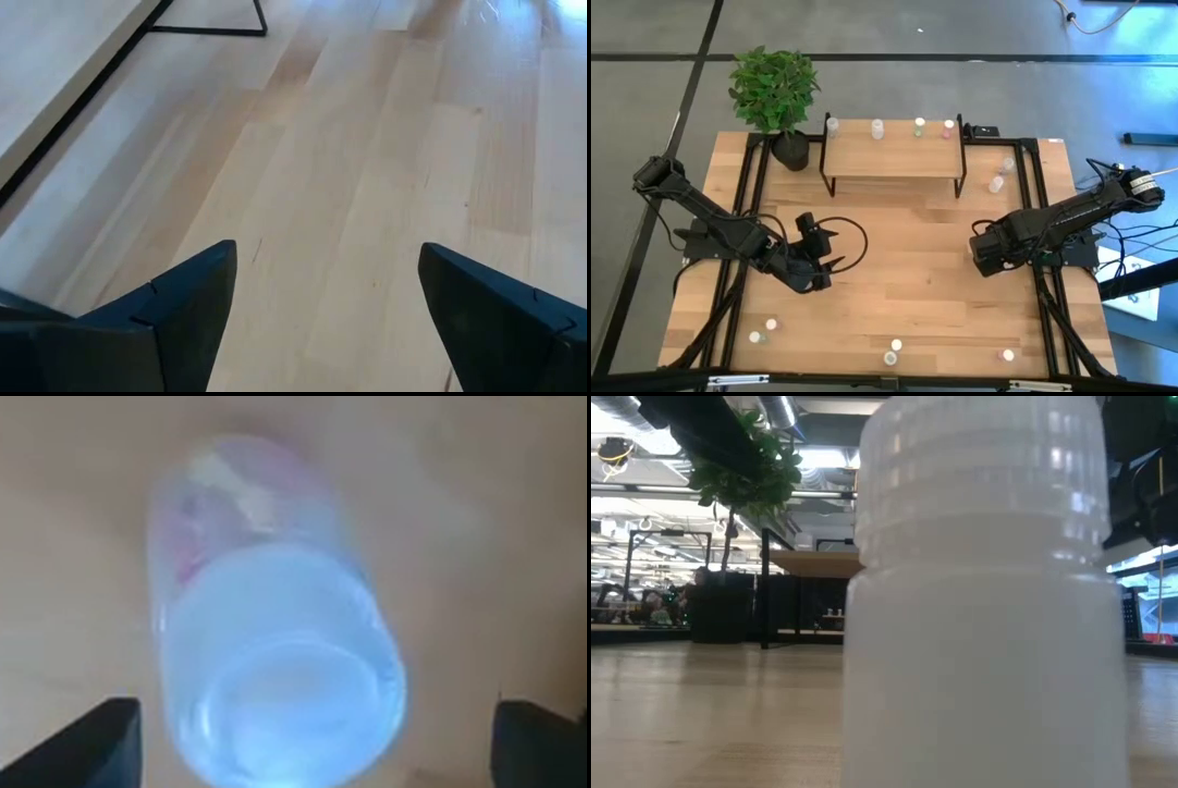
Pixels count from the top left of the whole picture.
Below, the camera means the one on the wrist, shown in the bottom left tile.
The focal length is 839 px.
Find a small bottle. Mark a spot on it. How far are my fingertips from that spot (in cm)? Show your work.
Where the fingertips would meet: at (337, 722), depth ≈ 10.9 cm
Small bottle: at (265, 623), depth ≈ 10.7 cm
Ahead = object depth - fingertip depth = 10.7 - 10.9 = -0.2 cm
Right of the fingertips ≈ -0.9 cm
Down from the fingertips ≈ -1.3 cm
Straight-line distance = √(ahead² + right² + down²) = √((-0.2)² + (-0.9)² + (-1.3)²) = 1.6 cm
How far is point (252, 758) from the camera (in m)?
0.110
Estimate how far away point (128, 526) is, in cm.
16.2
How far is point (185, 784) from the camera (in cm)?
19.3
